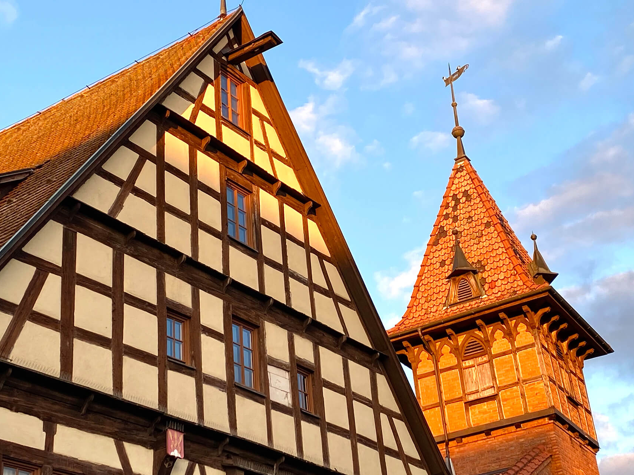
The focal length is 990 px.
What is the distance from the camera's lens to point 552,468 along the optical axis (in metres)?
25.9

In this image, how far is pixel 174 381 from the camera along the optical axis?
14.3 m

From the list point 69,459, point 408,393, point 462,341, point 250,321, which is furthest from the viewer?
point 462,341

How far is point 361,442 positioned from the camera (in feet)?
59.2

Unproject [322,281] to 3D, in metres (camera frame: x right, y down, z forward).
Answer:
(0.11, 0.85, 19.11)

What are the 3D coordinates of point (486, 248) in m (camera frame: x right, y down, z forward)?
(5.29, 0.34, 31.08)

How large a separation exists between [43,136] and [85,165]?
15.8 ft

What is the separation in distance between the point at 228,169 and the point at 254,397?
430 centimetres

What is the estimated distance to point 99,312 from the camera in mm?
13490

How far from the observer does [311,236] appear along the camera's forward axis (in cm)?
1953

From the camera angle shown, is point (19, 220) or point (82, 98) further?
point (82, 98)

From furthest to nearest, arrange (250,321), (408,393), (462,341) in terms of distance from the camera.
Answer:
(462,341) > (408,393) > (250,321)

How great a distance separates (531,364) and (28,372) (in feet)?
59.2

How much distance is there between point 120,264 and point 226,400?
2721 millimetres

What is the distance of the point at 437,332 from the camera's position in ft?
96.1

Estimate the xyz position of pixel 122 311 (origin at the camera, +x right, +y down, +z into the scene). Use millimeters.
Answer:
(-2737, 1034, 13876)

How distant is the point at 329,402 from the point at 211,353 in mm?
3235

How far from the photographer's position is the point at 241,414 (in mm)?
15399

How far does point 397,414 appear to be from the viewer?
19462mm

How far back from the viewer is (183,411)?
14.2m

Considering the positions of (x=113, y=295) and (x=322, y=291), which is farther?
(x=322, y=291)

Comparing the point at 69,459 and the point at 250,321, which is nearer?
the point at 69,459

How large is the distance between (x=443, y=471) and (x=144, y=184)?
28.3 ft
